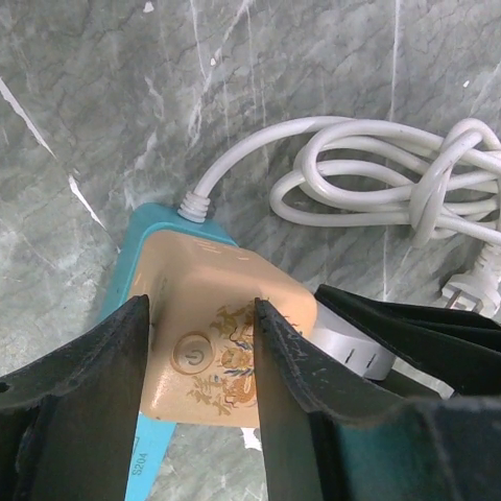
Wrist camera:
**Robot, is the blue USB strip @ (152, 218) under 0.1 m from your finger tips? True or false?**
True.

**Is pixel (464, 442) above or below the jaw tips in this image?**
Below.

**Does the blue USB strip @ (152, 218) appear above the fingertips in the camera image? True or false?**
True.

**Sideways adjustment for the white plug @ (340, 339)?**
54 mm to the right.

